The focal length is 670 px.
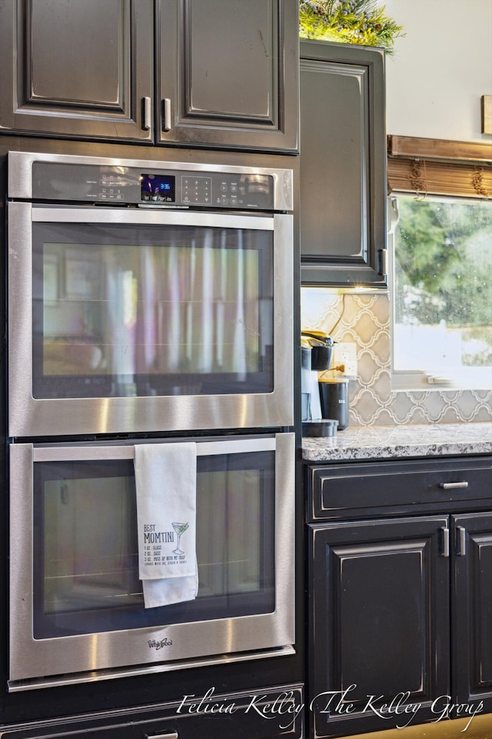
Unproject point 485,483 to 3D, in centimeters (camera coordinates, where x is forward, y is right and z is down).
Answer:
(209, 75, 36)

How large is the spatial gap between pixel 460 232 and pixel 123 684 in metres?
2.24

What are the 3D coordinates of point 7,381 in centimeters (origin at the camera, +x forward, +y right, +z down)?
(171, -61, 3)

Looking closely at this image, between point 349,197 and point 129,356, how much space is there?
3.25 feet

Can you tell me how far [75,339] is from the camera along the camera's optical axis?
175 cm

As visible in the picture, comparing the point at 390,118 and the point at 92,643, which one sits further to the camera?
the point at 390,118

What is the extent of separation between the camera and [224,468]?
186 cm

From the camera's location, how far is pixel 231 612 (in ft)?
6.13

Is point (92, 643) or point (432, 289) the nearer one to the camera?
point (92, 643)

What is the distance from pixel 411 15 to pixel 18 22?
5.61 ft

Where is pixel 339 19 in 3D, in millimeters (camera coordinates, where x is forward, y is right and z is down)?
(2311, 324, -1212)

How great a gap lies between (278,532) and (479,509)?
0.66 metres

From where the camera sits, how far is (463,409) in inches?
112

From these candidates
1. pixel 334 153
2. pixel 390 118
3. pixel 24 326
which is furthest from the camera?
pixel 390 118

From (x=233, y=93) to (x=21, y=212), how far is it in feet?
2.25

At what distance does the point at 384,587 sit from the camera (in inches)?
77.7

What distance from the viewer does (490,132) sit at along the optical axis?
2.79 metres

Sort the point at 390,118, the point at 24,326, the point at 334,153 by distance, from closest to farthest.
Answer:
the point at 24,326 < the point at 334,153 < the point at 390,118

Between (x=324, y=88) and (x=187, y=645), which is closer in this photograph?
(x=187, y=645)

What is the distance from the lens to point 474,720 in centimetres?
209

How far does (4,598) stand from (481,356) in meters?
2.18

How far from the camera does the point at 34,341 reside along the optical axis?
1.72 m

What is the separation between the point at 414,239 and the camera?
2865 mm
